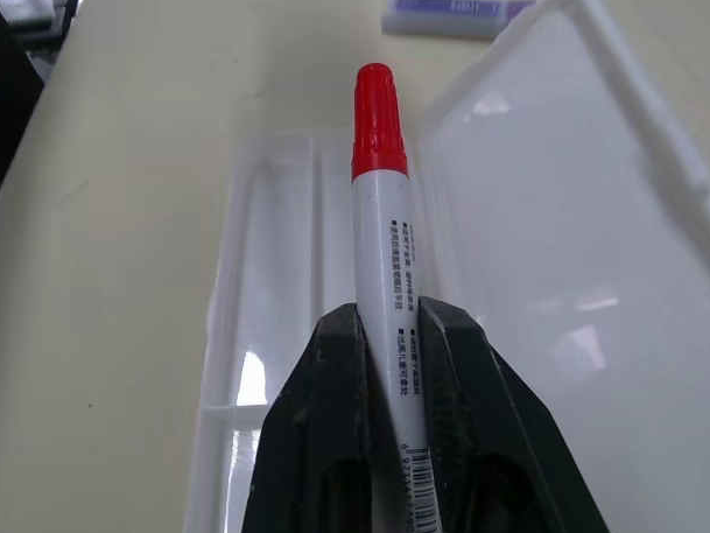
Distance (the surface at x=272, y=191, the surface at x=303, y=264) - 1.7 in
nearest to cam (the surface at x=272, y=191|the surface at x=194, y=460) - The surface at x=194, y=460
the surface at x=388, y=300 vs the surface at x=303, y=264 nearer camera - The surface at x=388, y=300
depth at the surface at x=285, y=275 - 7.4 in
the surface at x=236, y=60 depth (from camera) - 10.7 in
